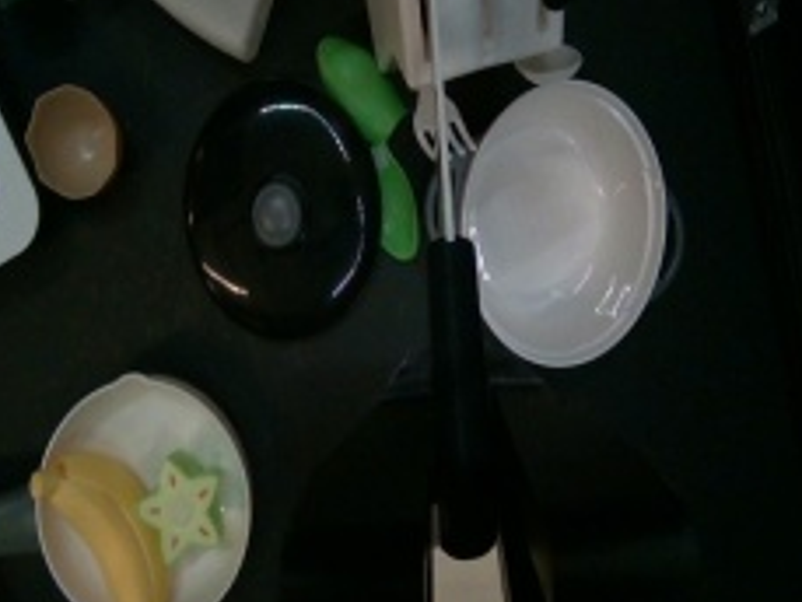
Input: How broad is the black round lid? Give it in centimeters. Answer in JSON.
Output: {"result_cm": 10.6}
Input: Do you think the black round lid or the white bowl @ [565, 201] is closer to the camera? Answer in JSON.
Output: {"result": "black round lid"}
